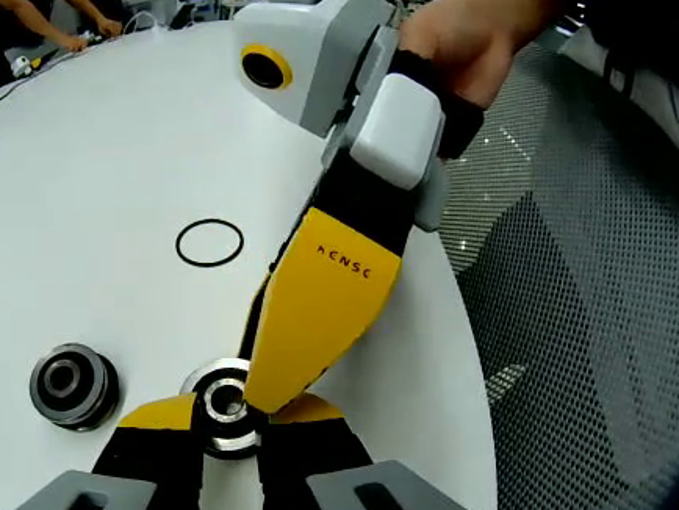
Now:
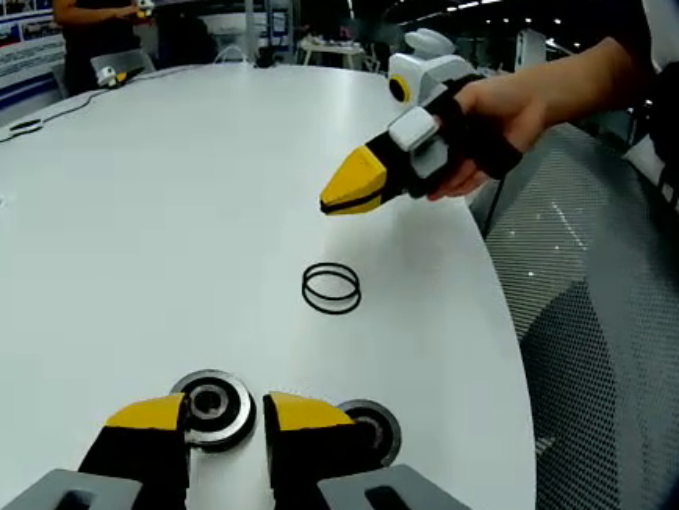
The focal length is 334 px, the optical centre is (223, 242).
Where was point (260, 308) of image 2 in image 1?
[135, 272]
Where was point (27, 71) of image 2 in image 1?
out of view
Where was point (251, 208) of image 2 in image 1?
[137, 169]
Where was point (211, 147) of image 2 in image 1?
[108, 116]
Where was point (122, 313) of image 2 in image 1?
[9, 301]
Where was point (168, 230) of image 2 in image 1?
[55, 208]
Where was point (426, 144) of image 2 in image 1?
moved
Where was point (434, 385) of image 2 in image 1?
hidden
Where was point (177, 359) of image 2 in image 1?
[54, 338]
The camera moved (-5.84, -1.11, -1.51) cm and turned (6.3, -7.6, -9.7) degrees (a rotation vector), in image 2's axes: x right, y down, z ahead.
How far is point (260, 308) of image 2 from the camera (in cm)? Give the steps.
In image 1: (135, 272)
Lens distortion: small
Without the rotation = (135, 272) rotated by (-6.3, 7.6, 9.7) degrees = (173, 297)
Disparity in x = 173 − 260 = -87 px
Pixels from centre = 173 − 223 = -50 px
Depth = (focal length × move right − pixels from centre × move ahead) ÷ disparity = (334 × (-5.84) − (-50) × (-1.51)) ÷ (-87) = (-1950.56 − 75.5) ÷ (-87) = -2026.06 ÷ (-87) = 23.3 cm
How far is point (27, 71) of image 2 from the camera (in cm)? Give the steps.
In image 1: out of view, so can't triangulate
Depth by eye ≈ 184.5 cm
